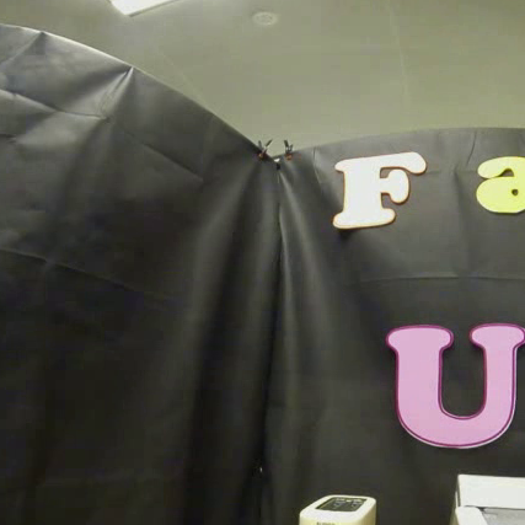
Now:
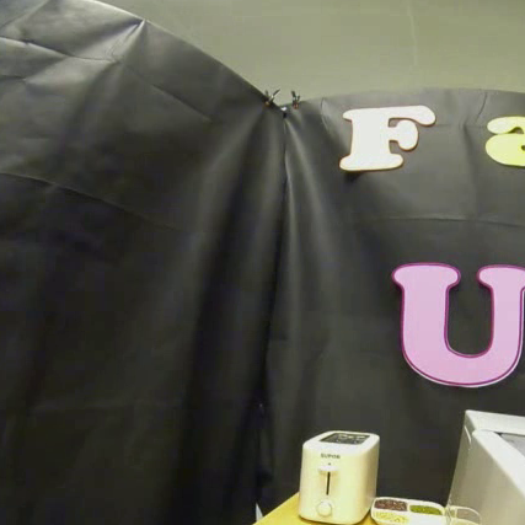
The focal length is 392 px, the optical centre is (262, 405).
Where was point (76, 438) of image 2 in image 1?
[82, 511]
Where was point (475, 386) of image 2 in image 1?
[469, 447]
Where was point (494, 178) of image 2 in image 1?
[486, 229]
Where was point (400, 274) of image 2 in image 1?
[394, 338]
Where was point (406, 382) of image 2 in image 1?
[402, 446]
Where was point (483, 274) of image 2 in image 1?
[476, 334]
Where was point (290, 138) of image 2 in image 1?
[284, 193]
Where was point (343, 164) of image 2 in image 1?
[336, 221]
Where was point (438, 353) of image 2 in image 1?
[432, 416]
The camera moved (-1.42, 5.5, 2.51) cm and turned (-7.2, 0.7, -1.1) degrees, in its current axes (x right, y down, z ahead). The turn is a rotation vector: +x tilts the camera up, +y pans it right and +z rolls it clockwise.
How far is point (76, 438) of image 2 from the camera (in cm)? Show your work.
In image 1: (82, 511)
Lens distortion: too large to triangulate
Depth ≈ 51.9 cm
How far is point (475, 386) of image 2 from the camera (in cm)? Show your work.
In image 1: (469, 447)
Lens distortion: too large to triangulate
Depth ≈ 72.4 cm
